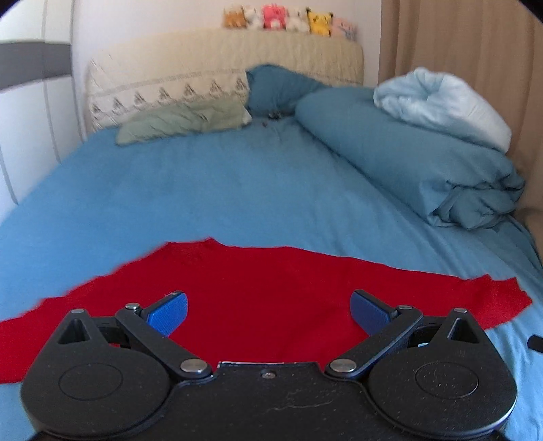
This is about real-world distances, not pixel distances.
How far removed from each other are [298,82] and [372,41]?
0.607 meters

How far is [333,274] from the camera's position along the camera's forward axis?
1.191ft

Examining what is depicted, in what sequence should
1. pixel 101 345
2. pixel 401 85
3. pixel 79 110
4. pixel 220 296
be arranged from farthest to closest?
pixel 79 110
pixel 401 85
pixel 220 296
pixel 101 345

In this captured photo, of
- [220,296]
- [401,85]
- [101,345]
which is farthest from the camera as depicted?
[401,85]

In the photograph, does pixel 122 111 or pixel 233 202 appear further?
pixel 122 111

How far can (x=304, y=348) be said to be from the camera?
0.848 ft

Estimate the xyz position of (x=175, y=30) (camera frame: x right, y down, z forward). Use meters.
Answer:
(-0.576, -1.249, 1.061)

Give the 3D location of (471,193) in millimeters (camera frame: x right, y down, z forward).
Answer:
(439, -94, 415)

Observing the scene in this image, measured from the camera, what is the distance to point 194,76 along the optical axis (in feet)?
3.933

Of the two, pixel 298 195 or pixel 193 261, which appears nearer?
pixel 193 261

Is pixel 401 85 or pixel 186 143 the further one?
pixel 186 143

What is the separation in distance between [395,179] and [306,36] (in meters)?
1.300

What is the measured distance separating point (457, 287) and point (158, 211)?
59.3 cm

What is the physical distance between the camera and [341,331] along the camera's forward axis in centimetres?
27.8

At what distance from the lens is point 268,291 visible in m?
0.335

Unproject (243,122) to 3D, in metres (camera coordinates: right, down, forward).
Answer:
(-0.125, -0.518, 1.064)

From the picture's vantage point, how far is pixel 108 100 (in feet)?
3.719

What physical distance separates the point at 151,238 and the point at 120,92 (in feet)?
4.325

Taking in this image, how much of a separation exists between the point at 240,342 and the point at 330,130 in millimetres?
671

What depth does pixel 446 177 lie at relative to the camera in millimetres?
413

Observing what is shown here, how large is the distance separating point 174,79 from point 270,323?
4.812 ft

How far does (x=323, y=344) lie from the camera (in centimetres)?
26.2

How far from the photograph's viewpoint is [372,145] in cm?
54.4
